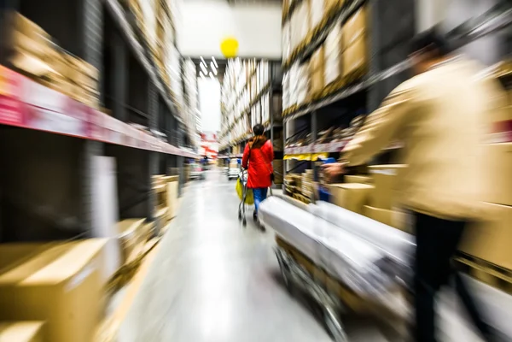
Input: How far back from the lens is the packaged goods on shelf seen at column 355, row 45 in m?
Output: 3.31
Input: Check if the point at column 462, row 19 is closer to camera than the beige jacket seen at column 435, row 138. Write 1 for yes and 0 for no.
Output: 0
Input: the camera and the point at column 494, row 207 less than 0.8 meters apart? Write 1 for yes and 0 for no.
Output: 0
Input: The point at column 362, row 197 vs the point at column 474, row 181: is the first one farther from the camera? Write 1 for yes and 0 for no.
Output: 1
